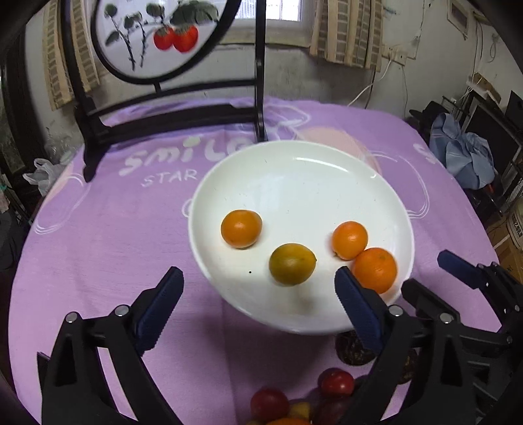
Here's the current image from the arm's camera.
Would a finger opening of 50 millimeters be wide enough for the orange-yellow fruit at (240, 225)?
yes
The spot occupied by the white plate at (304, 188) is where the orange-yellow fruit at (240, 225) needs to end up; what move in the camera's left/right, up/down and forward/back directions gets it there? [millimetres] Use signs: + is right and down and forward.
[77, -45, 74]
